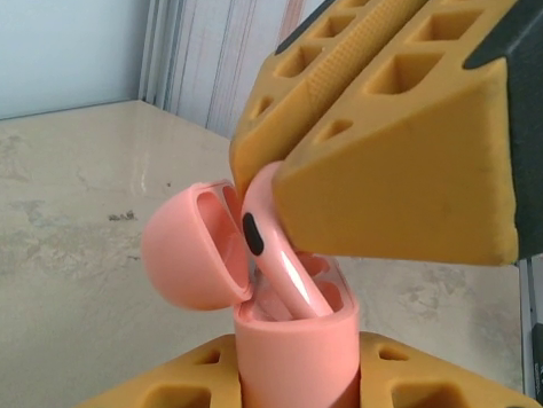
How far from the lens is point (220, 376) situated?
77 millimetres

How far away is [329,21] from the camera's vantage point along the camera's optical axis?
102 mm

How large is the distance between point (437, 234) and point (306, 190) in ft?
0.072

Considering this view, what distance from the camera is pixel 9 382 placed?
0.299 metres

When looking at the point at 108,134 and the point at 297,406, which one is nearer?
the point at 297,406

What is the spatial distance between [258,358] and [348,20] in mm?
73

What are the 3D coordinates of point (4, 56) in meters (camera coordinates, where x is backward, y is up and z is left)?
(-0.683, 0.221, 0.401)

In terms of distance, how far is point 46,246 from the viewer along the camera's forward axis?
1.387 feet

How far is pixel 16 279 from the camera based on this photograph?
379mm

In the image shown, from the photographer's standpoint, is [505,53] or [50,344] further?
[50,344]

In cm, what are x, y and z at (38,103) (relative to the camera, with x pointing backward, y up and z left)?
(-77.0, 17.0, 39.4)

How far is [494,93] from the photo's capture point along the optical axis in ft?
0.191

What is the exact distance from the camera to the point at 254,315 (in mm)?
73

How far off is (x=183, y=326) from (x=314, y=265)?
31.8 centimetres

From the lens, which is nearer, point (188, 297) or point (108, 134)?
point (188, 297)

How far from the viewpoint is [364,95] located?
74 millimetres

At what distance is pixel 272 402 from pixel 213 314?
0.338 metres

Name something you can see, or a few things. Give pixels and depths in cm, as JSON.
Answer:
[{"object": "open charging case", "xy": [289, 392], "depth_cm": 7.0}]
